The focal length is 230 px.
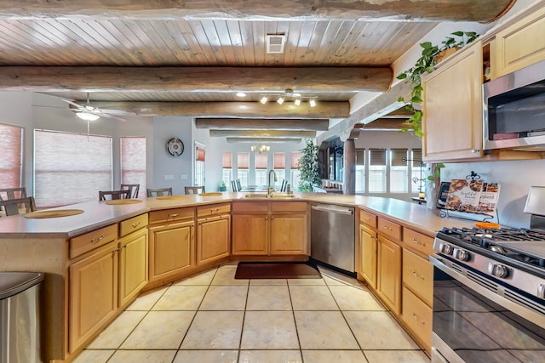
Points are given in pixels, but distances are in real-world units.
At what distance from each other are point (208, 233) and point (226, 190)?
6446 mm

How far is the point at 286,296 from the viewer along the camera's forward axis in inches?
95.0

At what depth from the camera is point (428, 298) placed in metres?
1.55

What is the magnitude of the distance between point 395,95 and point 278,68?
156cm

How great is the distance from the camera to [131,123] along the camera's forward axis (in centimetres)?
561

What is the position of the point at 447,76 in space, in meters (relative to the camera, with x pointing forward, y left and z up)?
(1.70, -1.27, 0.76)

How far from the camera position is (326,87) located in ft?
10.3

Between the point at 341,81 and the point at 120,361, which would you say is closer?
the point at 120,361

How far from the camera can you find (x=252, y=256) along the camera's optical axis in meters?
3.25

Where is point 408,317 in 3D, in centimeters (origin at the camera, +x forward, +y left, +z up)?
(178, -103, -103)

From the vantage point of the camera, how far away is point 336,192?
6137 millimetres

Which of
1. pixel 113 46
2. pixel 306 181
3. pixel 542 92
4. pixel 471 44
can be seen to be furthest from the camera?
pixel 306 181

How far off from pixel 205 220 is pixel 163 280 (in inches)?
30.9

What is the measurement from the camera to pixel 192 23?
219 centimetres

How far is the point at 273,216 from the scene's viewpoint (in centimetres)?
319

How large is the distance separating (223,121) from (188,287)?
4.46 m

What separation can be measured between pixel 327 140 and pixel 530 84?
5.81 meters

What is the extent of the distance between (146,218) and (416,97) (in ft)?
9.19

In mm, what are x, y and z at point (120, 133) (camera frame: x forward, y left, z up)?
(5605, 3643, 1143)

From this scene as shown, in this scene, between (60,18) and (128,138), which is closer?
(60,18)

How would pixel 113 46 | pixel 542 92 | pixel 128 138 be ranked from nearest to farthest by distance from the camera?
pixel 542 92
pixel 113 46
pixel 128 138

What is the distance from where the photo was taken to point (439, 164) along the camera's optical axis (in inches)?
80.2

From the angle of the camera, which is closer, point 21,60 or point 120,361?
point 120,361
